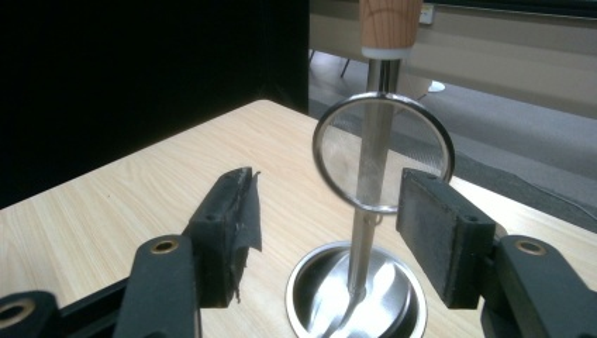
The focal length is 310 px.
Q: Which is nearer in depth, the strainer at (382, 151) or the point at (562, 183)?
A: the strainer at (382, 151)
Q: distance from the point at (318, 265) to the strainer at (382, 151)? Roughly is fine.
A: 23 cm
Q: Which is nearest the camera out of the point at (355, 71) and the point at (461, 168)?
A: the point at (461, 168)
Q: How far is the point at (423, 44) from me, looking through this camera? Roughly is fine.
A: 159 cm
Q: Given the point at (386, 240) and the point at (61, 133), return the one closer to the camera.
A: the point at (386, 240)
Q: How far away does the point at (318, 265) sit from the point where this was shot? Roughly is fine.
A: 36 cm
